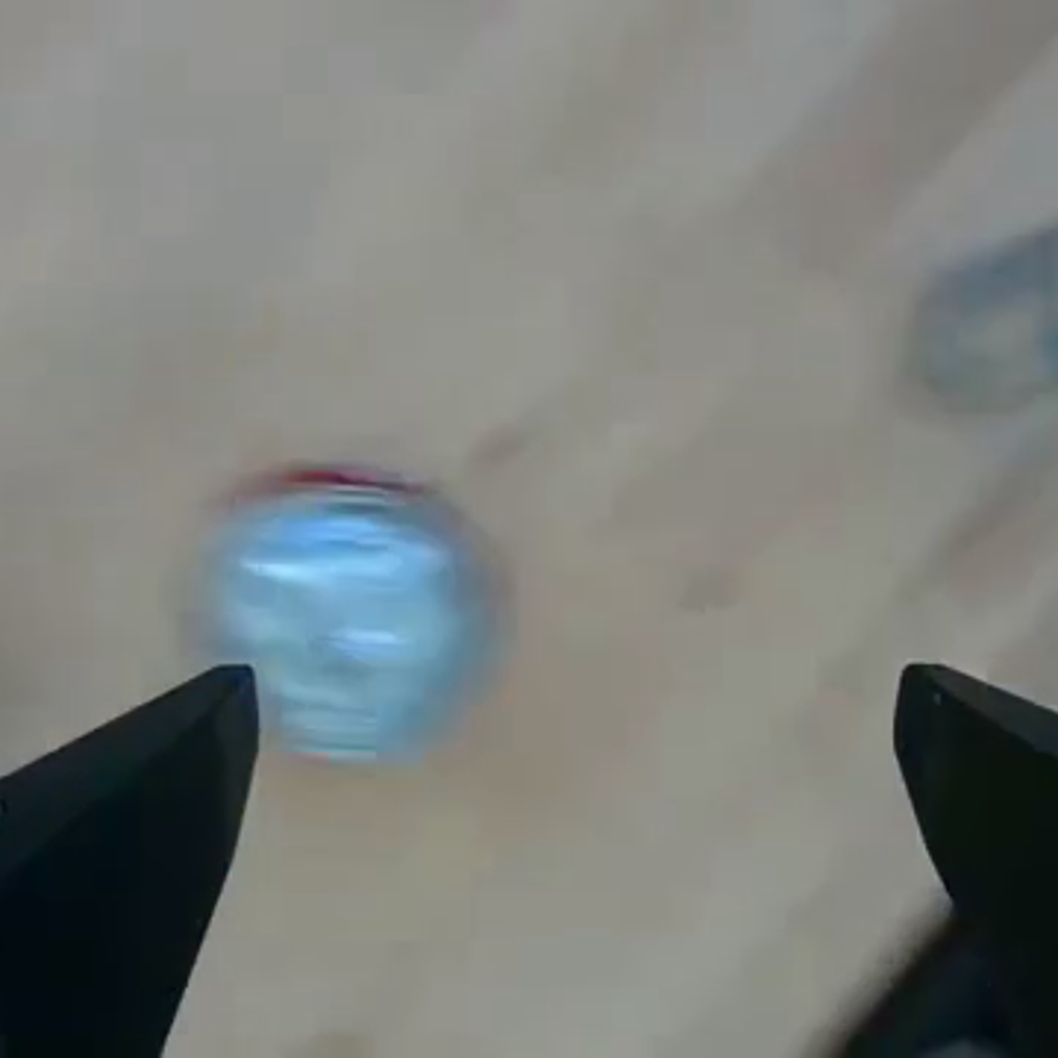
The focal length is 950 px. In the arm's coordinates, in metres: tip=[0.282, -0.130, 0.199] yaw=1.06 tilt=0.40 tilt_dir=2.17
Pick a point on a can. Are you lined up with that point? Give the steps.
Can: pixel (348, 598)
Spot straight below the gripper: (393, 603)
Gap right in the image ≈ -0.015 m
Gap up in the image ≈ 0.002 m
Image right, in the arm's axes = (cos(yaw), sin(yaw)) = (cos(1.06), sin(1.06)) = (0.489, 0.872)
Image up, in the arm's axes = (-sin(yaw), cos(yaw)) = (-0.872, 0.489)
Move = gap right * image right + gap up * image up = -0.015 * (0.489, 0.872) + 0.002 * (-0.872, 0.489) = (-0.009, -0.012) m
Goal = tip + move = (0.282, -0.130) + (-0.009, -0.012) = (0.273, -0.142) m
Length of the move = sqrt((-0.009)^2 + (-0.012)^2) = 0.015 m
Lined up (within 0.02 m)? 0.015 < 0.02, so yes
